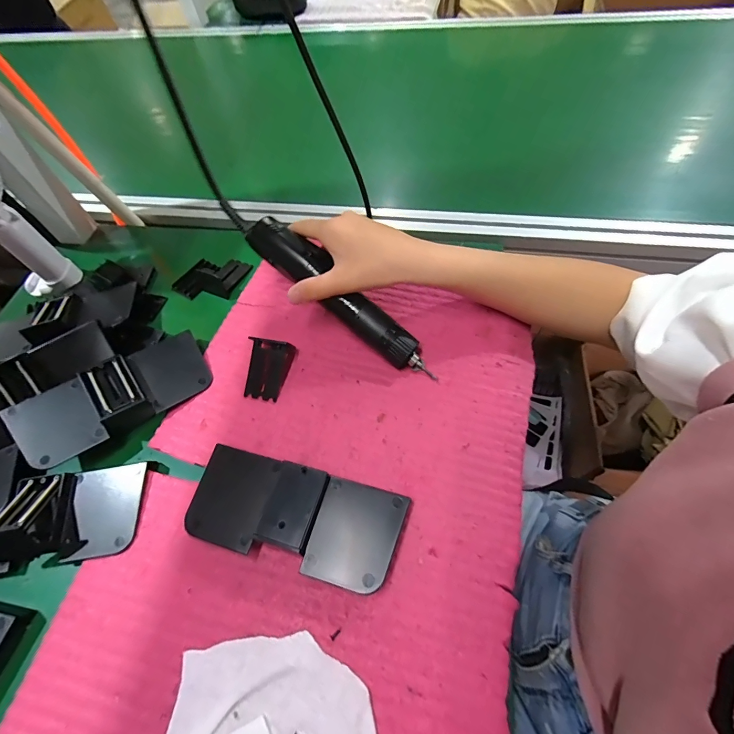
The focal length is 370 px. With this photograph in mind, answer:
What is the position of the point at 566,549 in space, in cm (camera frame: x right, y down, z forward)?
(21.0, 19.2, 39.3)

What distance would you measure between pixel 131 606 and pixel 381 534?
195 mm

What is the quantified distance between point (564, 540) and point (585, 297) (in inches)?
10.08

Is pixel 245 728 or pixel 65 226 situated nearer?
pixel 245 728

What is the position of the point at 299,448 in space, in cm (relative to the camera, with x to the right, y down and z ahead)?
(-5.9, 7.0, 32.5)

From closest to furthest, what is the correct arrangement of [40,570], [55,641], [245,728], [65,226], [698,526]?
[698,526]
[245,728]
[55,641]
[40,570]
[65,226]

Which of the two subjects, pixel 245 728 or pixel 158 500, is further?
pixel 158 500

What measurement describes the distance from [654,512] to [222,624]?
0.30m

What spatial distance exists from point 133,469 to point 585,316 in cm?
43.3

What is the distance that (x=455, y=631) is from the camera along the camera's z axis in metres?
0.25

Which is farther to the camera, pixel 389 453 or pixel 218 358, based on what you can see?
pixel 218 358

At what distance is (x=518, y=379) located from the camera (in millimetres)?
347

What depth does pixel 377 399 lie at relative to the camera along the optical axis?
0.35m

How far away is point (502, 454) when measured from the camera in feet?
1.02

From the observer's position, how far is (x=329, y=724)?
0.23 m

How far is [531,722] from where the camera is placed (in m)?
0.37

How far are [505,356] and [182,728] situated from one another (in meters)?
0.37

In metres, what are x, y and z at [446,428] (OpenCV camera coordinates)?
(0.069, 0.054, 0.326)

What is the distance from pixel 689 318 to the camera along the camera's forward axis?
24.2cm

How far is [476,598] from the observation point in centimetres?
26.0

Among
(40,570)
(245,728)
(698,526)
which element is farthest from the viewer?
(40,570)

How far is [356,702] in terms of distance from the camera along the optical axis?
0.24m
